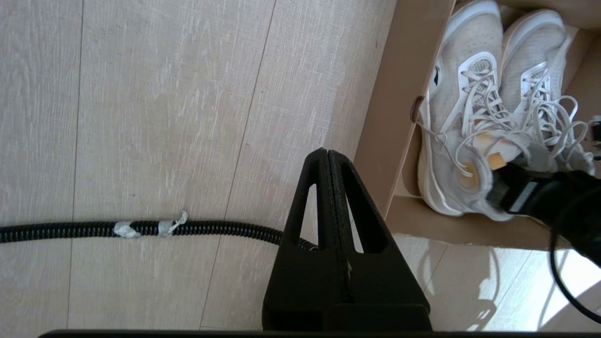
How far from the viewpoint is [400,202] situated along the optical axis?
17.79 inches

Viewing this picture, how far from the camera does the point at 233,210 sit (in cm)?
44.5

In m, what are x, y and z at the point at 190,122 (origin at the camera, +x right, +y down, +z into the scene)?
(-0.142, -0.066, 0.393)

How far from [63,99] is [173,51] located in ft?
0.464

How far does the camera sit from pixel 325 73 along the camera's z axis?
0.401 metres

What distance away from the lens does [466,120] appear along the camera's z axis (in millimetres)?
371

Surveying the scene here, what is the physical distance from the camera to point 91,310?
45.6cm

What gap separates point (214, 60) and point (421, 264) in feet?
1.573

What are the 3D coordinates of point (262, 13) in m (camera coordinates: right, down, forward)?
(-0.046, -0.192, 0.365)

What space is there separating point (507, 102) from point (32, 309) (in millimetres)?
723

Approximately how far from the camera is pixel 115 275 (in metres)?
0.445

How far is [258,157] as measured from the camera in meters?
0.425

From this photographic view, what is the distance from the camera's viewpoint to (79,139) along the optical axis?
1.232 feet

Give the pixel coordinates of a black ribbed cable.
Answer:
[140, 229]

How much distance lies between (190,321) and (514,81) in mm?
594
